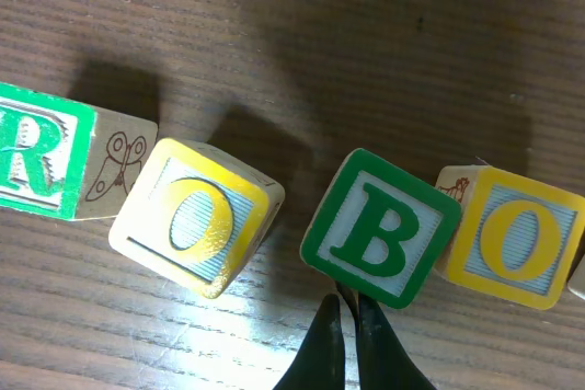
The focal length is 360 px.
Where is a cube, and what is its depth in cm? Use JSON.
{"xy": [72, 147], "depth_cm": 8.1}
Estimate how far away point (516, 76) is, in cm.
11.3
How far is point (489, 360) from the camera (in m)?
0.12
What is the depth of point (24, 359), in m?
0.11
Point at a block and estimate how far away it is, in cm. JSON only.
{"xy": [381, 229], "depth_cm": 8.0}
